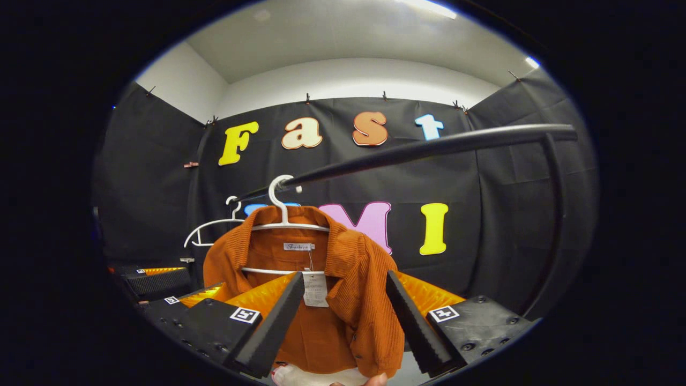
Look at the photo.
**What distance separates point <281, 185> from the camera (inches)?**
10.6

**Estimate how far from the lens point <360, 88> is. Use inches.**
51.0

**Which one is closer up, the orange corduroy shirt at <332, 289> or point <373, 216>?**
orange corduroy shirt at <332, 289>

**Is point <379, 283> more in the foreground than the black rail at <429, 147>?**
No.

